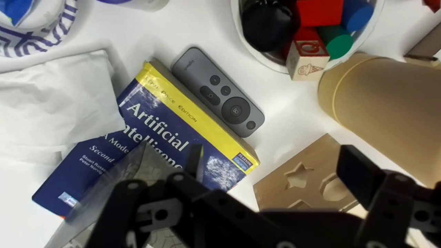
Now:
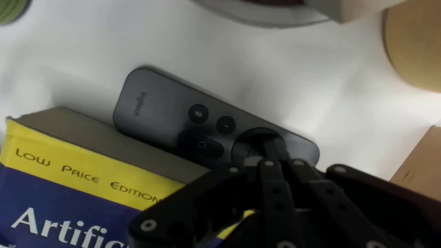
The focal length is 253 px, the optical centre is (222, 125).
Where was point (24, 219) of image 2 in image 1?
[133, 107]
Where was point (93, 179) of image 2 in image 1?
[172, 101]
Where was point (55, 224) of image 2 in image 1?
[146, 115]
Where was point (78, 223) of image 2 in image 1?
[156, 118]
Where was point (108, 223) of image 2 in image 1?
[169, 123]
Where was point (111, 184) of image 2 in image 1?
[179, 106]
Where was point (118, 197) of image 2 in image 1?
[179, 112]
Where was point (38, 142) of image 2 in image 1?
[157, 77]
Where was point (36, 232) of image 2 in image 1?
[135, 115]
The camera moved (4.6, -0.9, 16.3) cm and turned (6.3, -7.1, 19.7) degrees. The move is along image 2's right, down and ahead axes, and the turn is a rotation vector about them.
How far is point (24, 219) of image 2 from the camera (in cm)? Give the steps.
Same point in image 1: (133, 107)
Lens distortion: small
With the camera's turn undone = (133, 107) rotated by (-6.3, 7.1, -19.7) degrees = (170, 159)
Disparity in x = 170 - 24 = 146 px
Pixels from centre = 170 - 222 = -52 px
Depth = (focal length · move right - pixels from centre · move ahead) / disparity = (253 · 4.6 - (-52) · 16.3) / 146 = (1163.8 - (-847.6)) / 146 = 2011.4 / 146 = 13.8 cm
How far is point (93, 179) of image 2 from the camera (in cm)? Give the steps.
Same point in image 1: (172, 101)
Lens distortion: small
With the camera's turn undone = (172, 101) rotated by (-6.3, 7.1, -19.7) degrees = (203, 141)
Disparity in x = 203 - 93 = 110 px
Pixels from centre = 203 - 222 = -19 px
Depth = (focal length · move right - pixels from centre · move ahead) / disparity = (253 · 4.6 - (-19) · 16.3) / 110 = (1163.8 - (-309.7)) / 110 = 1473.5 / 110 = 13.4 cm
